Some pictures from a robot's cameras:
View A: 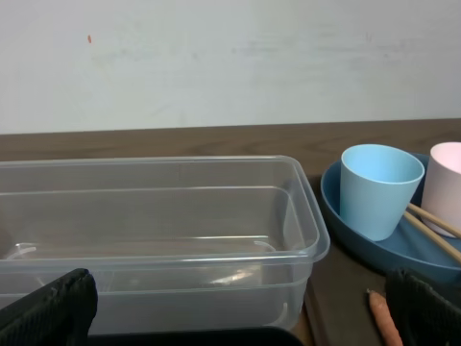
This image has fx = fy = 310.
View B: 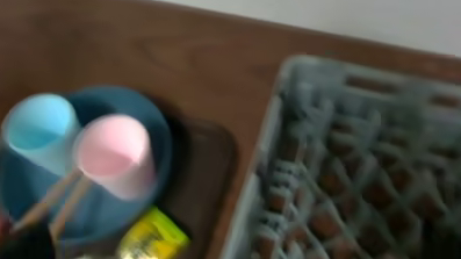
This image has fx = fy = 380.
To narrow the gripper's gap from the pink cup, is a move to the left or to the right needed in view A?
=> Right.
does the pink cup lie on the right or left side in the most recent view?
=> Left.
